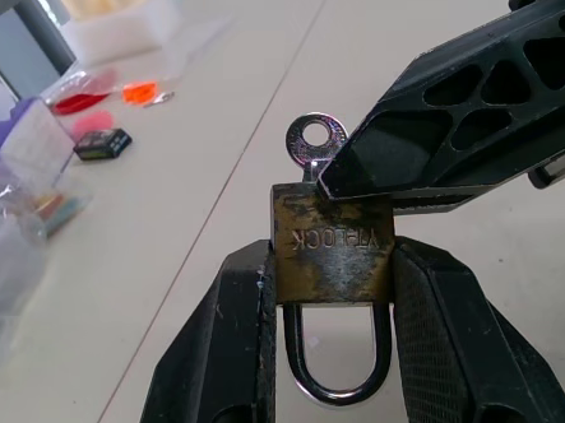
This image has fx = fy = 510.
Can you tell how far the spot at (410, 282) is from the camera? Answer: 82mm
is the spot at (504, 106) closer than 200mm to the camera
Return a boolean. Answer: true
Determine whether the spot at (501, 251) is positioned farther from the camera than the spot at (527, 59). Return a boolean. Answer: true
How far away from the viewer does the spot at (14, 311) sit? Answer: 318mm
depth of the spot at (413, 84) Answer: 87mm
